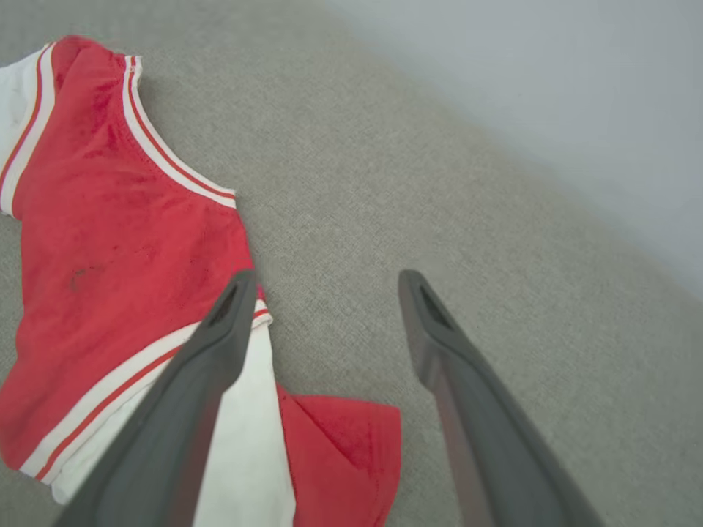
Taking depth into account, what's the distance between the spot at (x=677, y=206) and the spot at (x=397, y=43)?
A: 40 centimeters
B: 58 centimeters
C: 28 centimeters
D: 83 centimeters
A
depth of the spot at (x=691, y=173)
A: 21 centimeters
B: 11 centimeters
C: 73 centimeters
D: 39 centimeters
D
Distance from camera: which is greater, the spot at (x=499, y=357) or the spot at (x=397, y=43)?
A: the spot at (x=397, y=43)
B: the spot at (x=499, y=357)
A
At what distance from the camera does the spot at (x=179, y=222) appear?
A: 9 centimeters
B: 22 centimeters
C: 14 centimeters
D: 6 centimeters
B
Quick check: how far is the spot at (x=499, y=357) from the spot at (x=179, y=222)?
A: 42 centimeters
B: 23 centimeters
B
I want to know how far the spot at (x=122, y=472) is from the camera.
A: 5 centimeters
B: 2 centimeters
A
